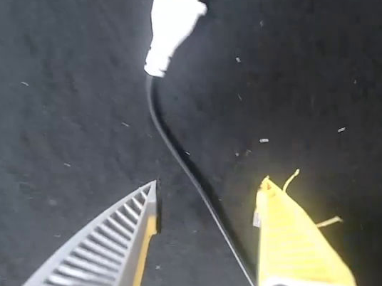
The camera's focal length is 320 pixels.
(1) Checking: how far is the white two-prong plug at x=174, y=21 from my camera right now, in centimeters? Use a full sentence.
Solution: Looking through the camera, the white two-prong plug at x=174, y=21 is about 16.7 cm away.
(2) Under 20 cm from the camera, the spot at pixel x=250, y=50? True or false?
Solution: true
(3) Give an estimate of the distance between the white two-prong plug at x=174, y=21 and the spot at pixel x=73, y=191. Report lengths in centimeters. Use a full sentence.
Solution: The 3D distance between the white two-prong plug at x=174, y=21 and the spot at pixel x=73, y=191 comes to 11.1 cm.
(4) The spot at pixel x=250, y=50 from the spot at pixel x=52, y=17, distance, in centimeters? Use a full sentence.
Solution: The spot at pixel x=250, y=50 and the spot at pixel x=52, y=17 sit about 11.2 cm from each other.
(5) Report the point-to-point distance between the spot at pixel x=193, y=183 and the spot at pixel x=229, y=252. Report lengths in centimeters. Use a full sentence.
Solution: The 3D distance between the spot at pixel x=193, y=183 and the spot at pixel x=229, y=252 comes to 4.3 cm.
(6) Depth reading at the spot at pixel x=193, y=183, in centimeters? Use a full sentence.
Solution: The spot at pixel x=193, y=183 is at a depth of 17.5 cm.
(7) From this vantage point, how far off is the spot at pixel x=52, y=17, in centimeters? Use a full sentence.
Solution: Measured from the camera, the spot at pixel x=52, y=17 is 18.3 cm away.
